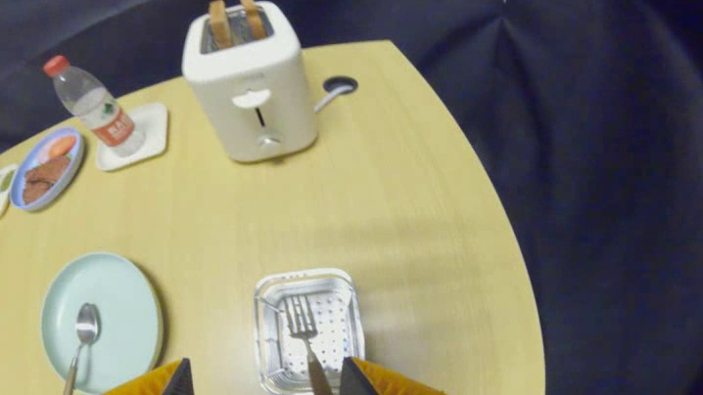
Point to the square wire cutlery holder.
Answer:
(309, 330)

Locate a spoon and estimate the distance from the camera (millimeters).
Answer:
[86,335], 242 millimeters

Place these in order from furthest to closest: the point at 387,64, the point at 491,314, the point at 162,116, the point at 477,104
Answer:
the point at 477,104 > the point at 387,64 > the point at 162,116 > the point at 491,314

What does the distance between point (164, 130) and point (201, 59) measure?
22.5 centimetres

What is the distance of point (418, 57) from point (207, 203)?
64.3 cm

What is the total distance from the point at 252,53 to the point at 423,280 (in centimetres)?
31.4

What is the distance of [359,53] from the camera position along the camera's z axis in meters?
0.535

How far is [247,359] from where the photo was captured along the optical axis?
0.873 feet

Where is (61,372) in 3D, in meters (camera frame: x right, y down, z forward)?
(-0.337, 0.245, 0.197)

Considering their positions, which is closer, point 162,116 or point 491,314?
point 491,314

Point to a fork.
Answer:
[315, 370]

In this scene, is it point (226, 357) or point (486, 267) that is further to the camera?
point (486, 267)

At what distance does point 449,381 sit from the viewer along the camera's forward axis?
258 millimetres

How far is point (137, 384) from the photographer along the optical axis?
0.082m

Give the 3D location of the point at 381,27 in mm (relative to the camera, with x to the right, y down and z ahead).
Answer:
(99, -445, 623)

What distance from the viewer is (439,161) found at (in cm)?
40.5

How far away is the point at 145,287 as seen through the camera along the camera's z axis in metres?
0.289

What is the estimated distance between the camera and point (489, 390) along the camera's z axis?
249mm

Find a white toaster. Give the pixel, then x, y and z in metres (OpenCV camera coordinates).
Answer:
(251, 84), at (-0.089, -0.127, 0.275)

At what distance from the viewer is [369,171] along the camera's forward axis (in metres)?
0.395

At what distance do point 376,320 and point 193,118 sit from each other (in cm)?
43.4

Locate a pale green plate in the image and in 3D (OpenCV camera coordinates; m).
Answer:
(126, 301), at (-0.259, 0.140, 0.282)

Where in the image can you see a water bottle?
[92,106]
